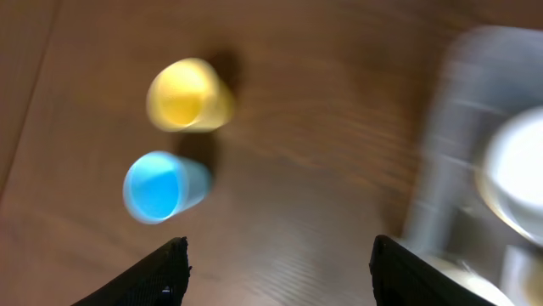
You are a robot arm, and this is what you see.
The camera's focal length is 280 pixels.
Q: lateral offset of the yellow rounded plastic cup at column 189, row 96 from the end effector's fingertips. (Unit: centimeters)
left by 11.1cm
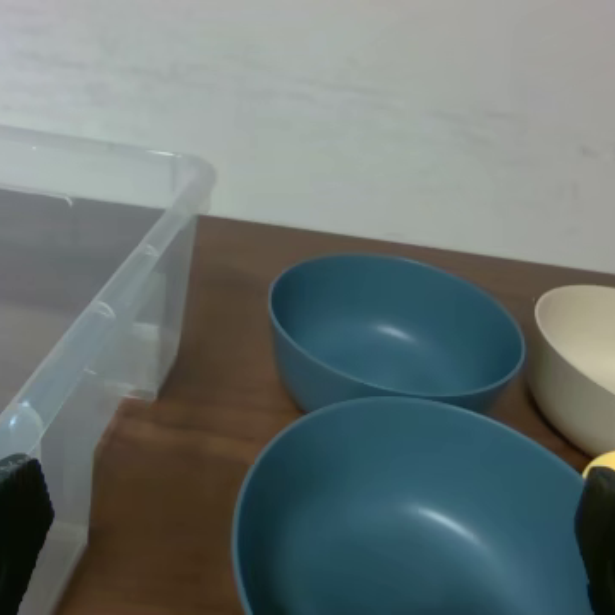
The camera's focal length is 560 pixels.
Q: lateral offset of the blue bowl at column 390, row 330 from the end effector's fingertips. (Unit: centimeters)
right by 6.6cm
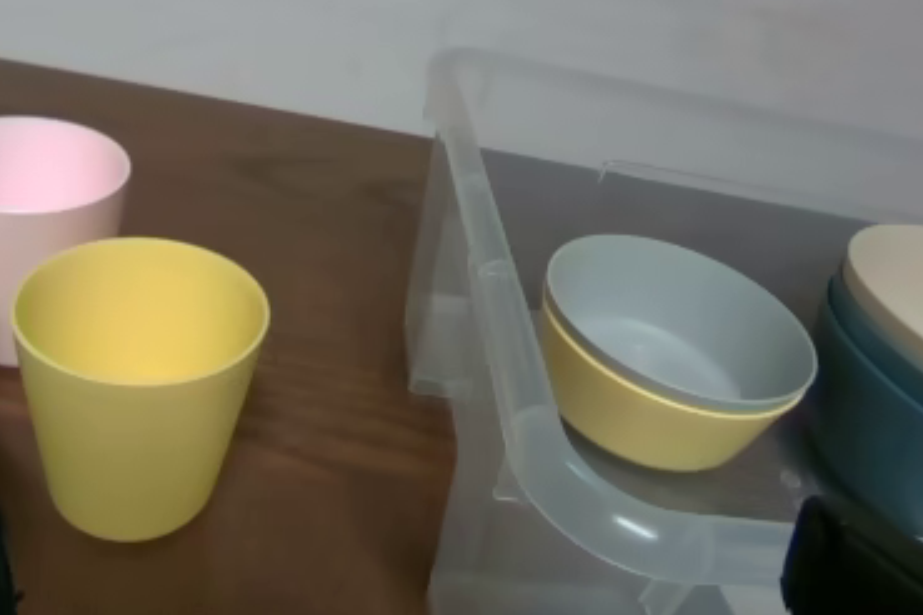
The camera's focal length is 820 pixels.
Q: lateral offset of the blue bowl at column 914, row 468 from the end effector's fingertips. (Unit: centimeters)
right by 21.0cm
